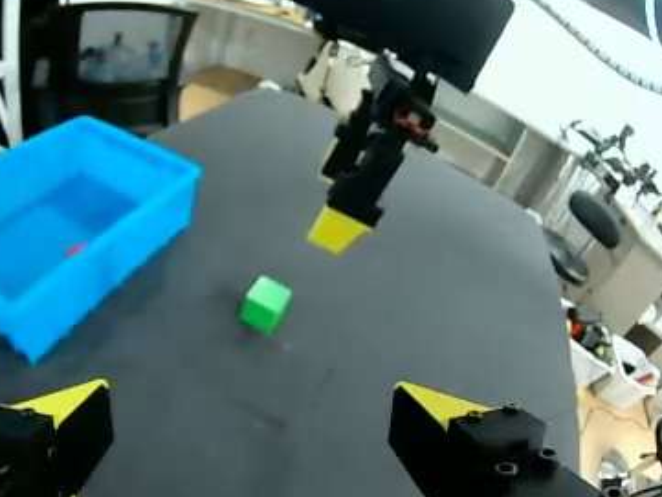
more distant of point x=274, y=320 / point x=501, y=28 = point x=274, y=320
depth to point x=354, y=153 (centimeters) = 29
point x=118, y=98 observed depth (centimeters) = 101
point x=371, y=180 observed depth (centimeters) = 19
